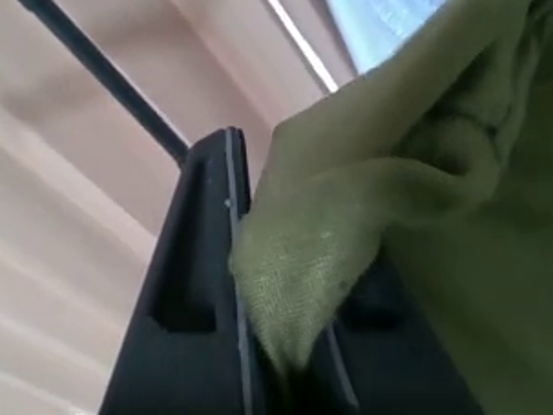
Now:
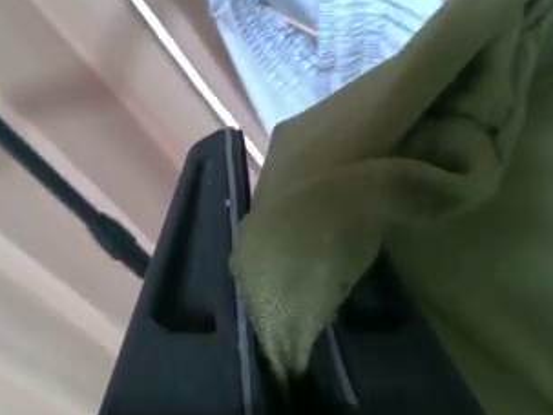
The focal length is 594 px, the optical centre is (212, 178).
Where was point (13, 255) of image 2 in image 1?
[92, 191]
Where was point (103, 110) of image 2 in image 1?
[185, 47]
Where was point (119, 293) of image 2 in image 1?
hidden
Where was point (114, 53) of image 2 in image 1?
out of view
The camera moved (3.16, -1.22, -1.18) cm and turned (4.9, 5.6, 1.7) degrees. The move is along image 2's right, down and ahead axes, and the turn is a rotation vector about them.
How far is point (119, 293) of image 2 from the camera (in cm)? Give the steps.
In image 1: hidden, so can't triangulate
Depth by eye ≈ 100.7 cm
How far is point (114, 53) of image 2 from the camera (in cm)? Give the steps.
In image 1: out of view, so can't triangulate
Depth by eye ≈ 74.3 cm
